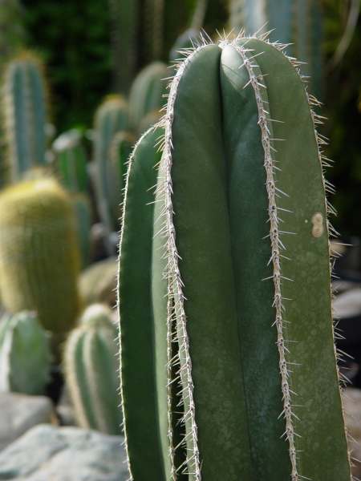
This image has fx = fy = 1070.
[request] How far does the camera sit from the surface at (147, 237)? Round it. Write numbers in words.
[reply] Seventy-five centimetres.
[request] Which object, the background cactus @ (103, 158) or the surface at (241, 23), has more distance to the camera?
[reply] The background cactus @ (103, 158).
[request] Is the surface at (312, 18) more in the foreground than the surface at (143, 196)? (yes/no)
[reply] No.
